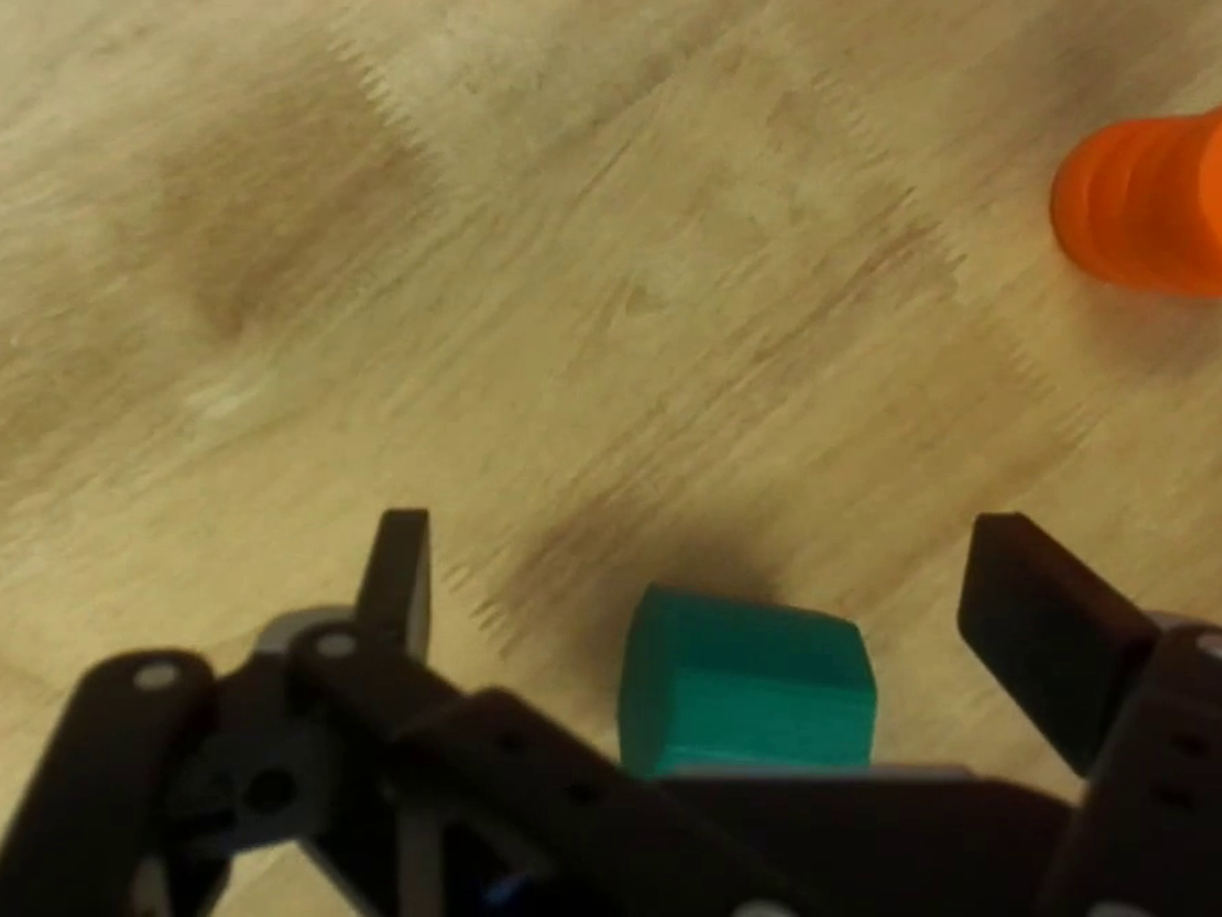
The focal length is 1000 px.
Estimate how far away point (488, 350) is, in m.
0.211
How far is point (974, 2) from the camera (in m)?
0.228
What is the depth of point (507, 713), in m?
0.095
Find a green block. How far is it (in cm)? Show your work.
Position in the image: (744, 679)
Edges: (623, 677), (875, 713)
Span in the image = √((875 - 623)² + (713 - 677)²) = 255 px
True span ≈ 4.9 cm
Distance from the camera = focal length · true span / span in the image = 1000 · 4.9 / 255 = 19.2 cm
